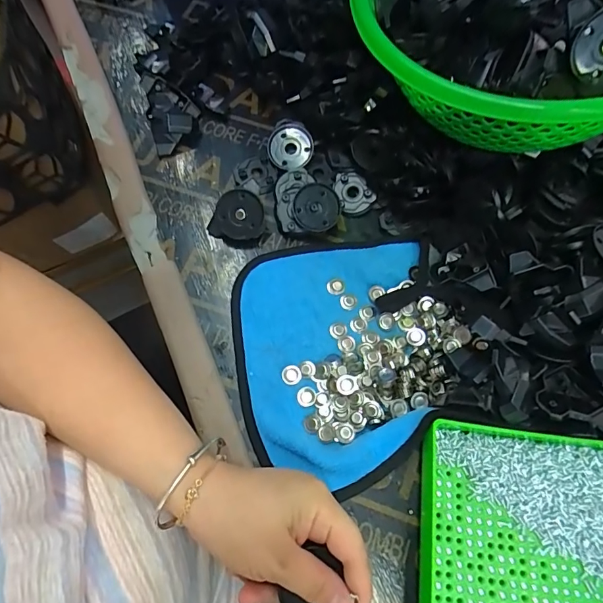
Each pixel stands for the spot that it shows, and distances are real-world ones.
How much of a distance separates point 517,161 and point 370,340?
18.7 cm

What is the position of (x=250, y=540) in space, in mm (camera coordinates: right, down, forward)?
(-29, 134, 241)

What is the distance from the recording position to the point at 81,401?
0.26m

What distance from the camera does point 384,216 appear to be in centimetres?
39.1

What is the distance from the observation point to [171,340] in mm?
360

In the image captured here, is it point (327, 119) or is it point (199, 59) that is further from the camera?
point (199, 59)

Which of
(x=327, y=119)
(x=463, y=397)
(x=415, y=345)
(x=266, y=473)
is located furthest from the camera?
(x=327, y=119)

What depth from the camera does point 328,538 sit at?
0.25 m

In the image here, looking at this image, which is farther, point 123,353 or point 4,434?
point 123,353

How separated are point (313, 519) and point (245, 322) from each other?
6.36 inches

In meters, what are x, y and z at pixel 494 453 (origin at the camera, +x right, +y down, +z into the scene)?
(0.138, 0.109, 0.307)

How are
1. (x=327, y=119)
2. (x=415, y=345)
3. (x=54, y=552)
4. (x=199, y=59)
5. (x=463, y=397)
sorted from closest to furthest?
(x=54, y=552), (x=463, y=397), (x=415, y=345), (x=327, y=119), (x=199, y=59)

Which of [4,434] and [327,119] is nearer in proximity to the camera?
[4,434]

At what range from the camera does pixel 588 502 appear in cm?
29.4

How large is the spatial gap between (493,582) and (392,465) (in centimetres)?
9.6

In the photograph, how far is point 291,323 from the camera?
1.176 feet

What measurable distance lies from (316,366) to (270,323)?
0.173 ft

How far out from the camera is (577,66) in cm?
26.3

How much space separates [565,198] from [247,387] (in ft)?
0.94

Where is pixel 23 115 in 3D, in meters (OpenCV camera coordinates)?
(-0.300, -0.200, 0.462)

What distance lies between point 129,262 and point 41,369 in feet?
1.93

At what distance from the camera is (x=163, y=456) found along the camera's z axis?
255 mm

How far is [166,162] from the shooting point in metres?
0.42
